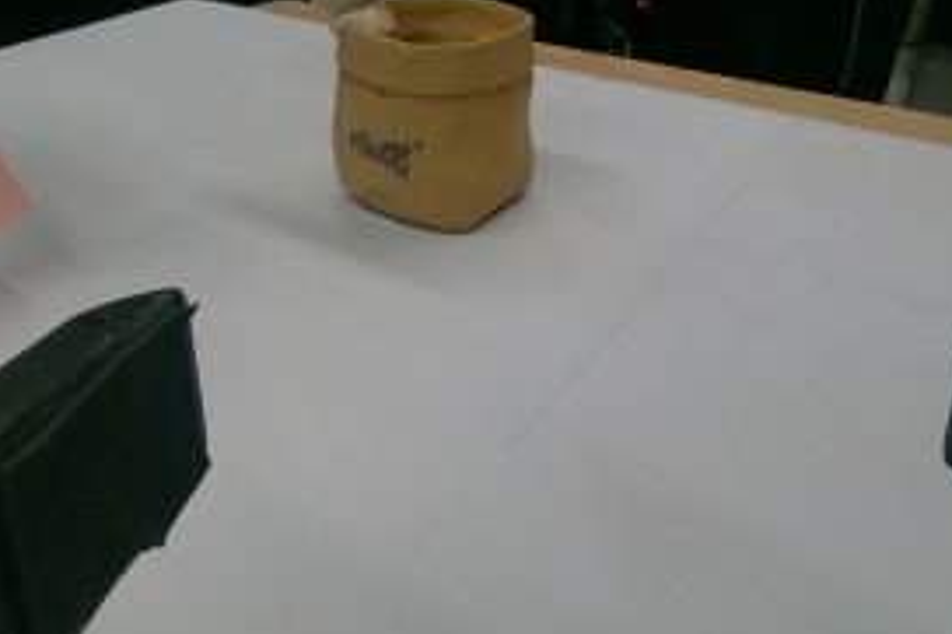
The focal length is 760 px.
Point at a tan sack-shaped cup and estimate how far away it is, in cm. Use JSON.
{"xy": [432, 127], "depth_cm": 28.5}
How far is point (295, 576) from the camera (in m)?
0.180
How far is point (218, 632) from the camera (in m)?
0.168
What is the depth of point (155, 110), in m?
0.430
